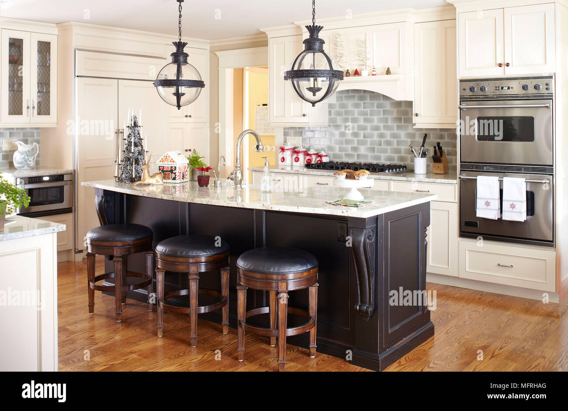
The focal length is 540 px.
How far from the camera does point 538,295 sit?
446 cm

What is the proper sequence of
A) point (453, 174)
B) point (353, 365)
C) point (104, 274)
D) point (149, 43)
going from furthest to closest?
1. point (149, 43)
2. point (453, 174)
3. point (104, 274)
4. point (353, 365)

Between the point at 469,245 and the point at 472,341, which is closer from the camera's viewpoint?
the point at 472,341

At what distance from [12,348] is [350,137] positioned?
4274mm

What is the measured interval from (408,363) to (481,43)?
2.80 meters

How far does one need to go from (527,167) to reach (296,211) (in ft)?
7.50

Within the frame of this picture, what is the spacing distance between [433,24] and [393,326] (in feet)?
9.94

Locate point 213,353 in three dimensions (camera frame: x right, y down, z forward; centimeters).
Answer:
(-44, 92, 336)

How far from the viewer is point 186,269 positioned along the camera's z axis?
11.1ft

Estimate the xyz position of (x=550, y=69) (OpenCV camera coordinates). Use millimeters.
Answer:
(2067, -1057, 4230)

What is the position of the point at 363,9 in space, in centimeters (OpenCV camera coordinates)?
(74, -182, 508)

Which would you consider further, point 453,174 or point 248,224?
point 453,174

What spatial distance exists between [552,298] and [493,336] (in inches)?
42.4

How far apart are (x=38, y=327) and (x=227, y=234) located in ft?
4.85

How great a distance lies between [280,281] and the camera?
9.79 ft

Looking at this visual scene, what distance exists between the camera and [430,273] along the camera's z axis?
506cm

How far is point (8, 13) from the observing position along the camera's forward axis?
5137 millimetres

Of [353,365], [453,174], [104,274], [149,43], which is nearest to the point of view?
[353,365]

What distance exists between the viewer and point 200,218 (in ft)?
13.1

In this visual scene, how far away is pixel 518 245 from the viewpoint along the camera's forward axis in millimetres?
4473

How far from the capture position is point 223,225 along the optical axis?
3.84m

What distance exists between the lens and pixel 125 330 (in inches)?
148
